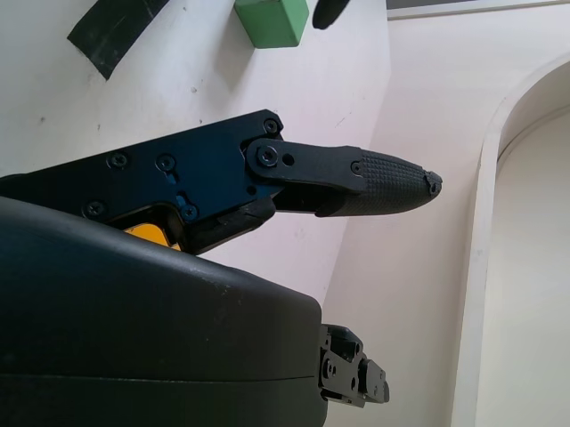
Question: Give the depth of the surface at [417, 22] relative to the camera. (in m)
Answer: Around 1.054 m.

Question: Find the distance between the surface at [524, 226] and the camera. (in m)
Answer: Around 0.675 m.

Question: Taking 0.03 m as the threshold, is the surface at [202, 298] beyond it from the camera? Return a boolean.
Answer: True

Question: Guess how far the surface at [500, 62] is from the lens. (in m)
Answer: Around 0.871 m.

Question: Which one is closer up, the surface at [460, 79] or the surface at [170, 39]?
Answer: The surface at [170, 39].

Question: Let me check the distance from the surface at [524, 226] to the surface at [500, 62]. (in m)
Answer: Around 0.456 m.

